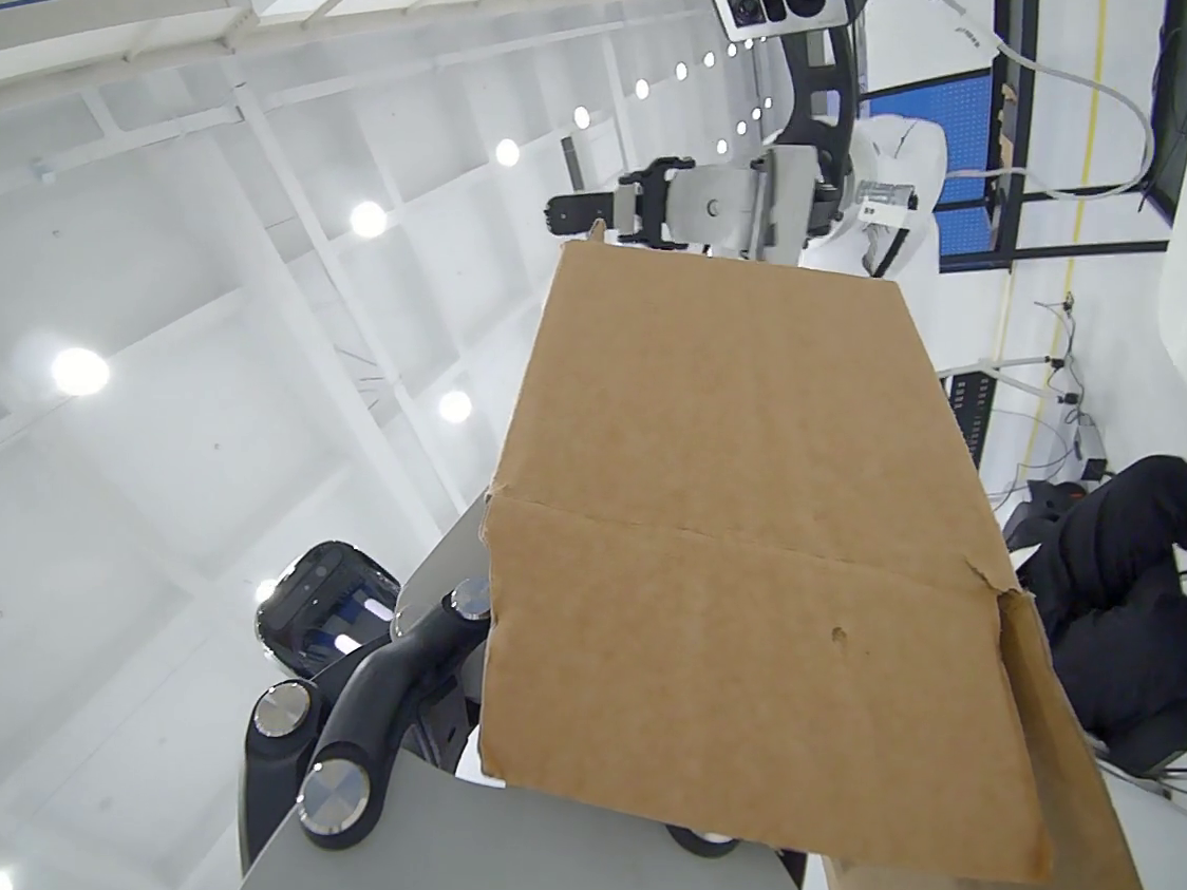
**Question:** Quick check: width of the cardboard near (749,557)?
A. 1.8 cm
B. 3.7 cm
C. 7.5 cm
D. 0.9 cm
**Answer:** C

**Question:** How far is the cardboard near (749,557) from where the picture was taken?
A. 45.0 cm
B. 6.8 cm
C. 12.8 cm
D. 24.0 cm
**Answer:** B

